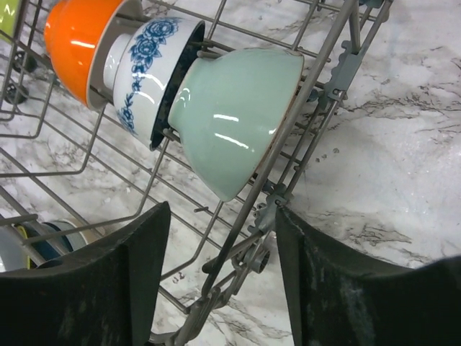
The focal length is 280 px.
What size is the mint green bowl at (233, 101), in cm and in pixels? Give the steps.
Actual span ≈ 9.2 cm
Edge pixels: (195, 172), (260, 48)
Apparent span = √((260 − 195)² + (172 − 48)²) = 140 px
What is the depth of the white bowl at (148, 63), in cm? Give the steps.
Actual span ≈ 8.9 cm
Edge pixels: (123, 126), (167, 17)
Apparent span = √((167 − 123)² + (126 − 17)²) = 118 px
Distance = focal length × actual span ÷ apparent span = 280 × 8.9 ÷ 118 = 21.1 cm
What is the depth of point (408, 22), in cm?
24.2
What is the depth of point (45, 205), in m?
0.456
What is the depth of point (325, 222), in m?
0.273
